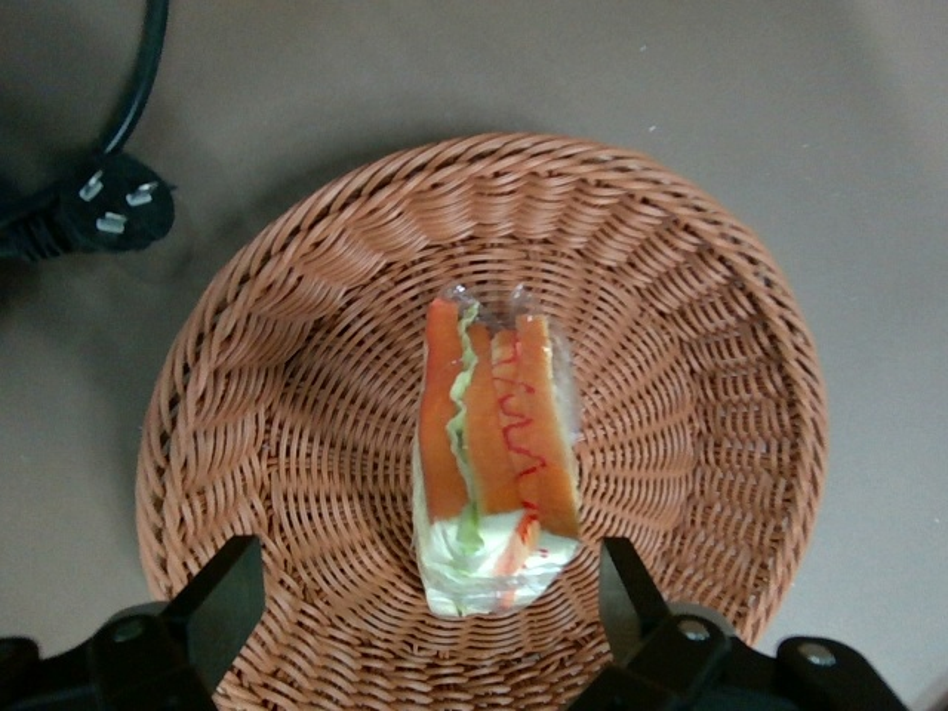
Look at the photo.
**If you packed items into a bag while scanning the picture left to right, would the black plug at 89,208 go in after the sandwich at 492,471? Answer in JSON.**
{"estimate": "no"}

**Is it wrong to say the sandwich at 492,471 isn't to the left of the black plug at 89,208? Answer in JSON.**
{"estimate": "no"}

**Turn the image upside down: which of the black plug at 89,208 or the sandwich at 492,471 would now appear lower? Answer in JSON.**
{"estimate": "the black plug"}

